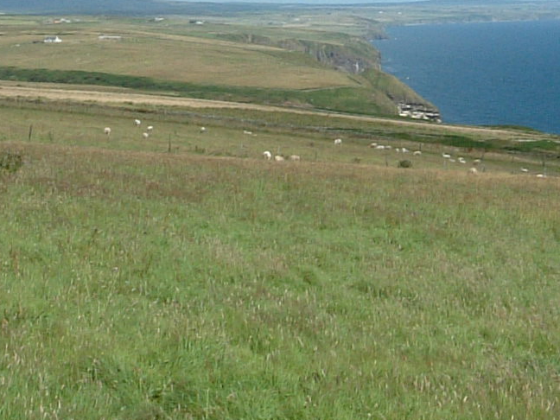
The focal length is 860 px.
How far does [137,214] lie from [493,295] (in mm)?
7469

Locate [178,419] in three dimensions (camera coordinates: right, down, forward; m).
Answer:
(-0.76, 1.63, 7.23)

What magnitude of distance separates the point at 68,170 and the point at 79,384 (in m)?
15.3

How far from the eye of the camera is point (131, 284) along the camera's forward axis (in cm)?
1136

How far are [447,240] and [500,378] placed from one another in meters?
9.33

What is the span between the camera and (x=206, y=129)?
56.3 metres

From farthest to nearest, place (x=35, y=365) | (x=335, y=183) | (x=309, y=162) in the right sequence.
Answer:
(x=309, y=162), (x=335, y=183), (x=35, y=365)

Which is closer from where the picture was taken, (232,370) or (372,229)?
(232,370)

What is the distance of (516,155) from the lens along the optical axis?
63701 mm

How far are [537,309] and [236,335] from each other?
4.49 m

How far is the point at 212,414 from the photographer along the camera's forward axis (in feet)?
24.4

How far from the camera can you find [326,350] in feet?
29.6

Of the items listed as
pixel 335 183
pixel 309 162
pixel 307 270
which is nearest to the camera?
pixel 307 270

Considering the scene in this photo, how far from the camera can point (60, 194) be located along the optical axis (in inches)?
710

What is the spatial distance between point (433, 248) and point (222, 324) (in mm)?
7663

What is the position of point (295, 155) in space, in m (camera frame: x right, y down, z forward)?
(0.89, -2.92, 45.93)

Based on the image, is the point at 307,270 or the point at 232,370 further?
the point at 307,270

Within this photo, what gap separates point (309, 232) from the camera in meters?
17.1

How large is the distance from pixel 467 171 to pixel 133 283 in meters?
30.1

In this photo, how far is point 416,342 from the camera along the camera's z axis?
377 inches

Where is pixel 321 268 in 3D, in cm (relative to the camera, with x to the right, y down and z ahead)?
(70, 91, 1386)

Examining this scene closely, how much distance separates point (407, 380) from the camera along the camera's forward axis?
8152 millimetres
